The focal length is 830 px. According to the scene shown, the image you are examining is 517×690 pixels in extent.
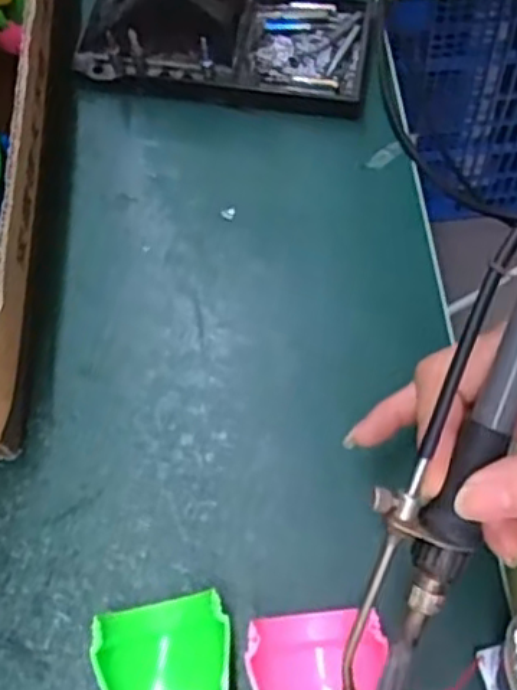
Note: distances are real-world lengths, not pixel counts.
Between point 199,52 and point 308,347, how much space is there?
0.167 metres

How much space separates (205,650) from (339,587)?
0.194ft

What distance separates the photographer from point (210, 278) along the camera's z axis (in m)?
0.414

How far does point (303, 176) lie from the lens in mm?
433

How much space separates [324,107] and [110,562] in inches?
9.82

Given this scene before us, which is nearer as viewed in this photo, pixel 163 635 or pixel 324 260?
pixel 163 635

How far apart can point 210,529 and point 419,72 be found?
2.332ft

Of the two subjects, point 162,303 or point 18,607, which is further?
point 162,303

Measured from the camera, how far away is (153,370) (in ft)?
1.300

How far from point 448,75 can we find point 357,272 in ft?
2.017

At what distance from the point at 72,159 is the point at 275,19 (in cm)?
13.9

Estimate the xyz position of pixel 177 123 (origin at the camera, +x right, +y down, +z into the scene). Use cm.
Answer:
(-4.5, -12.3, 45.1)

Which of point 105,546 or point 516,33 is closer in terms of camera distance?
point 105,546

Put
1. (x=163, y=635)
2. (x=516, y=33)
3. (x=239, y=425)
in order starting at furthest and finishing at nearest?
(x=516, y=33) → (x=239, y=425) → (x=163, y=635)

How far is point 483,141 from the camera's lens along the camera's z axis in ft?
3.487

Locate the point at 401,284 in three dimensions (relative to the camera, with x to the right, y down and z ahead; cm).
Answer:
(7.0, -3.0, 41.0)

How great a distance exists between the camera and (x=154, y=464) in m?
0.382

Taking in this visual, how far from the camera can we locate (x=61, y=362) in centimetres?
39.8

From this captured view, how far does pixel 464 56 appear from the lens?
2.948 feet

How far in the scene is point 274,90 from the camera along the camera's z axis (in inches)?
17.35

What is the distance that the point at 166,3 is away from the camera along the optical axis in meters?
0.399

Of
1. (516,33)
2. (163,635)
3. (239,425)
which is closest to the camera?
(163,635)

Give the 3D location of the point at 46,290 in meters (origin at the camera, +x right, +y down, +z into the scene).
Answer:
(-0.104, -0.028, 0.409)
